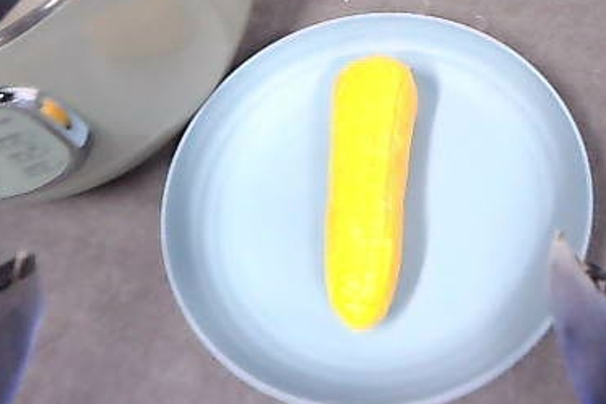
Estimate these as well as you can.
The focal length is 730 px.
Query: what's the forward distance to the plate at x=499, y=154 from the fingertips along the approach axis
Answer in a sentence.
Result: Along the gripper's pointing direction, the plate at x=499, y=154 lies ahead of the fingertips by 210 mm.
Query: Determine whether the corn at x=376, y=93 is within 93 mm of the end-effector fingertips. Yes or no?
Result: no
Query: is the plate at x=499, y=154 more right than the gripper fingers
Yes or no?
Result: yes
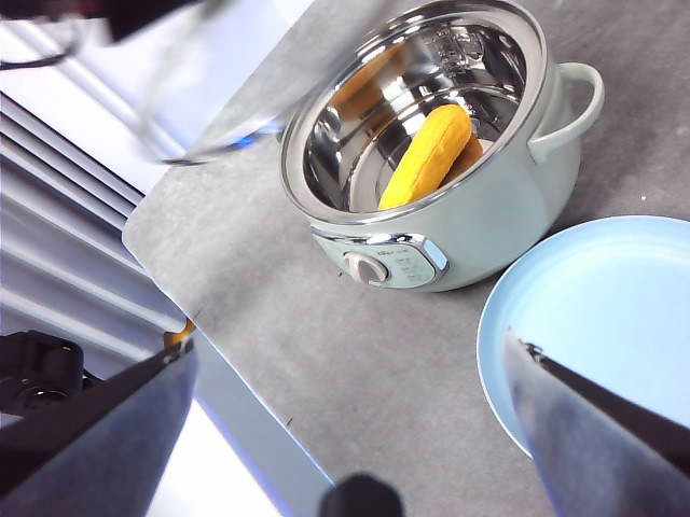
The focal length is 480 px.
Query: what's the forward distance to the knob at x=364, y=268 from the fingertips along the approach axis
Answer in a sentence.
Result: Along the gripper's pointing direction, the knob at x=364, y=268 lies ahead of the fingertips by 250 mm.
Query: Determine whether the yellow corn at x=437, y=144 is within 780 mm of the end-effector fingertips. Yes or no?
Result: yes
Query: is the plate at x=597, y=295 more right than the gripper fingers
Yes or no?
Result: yes
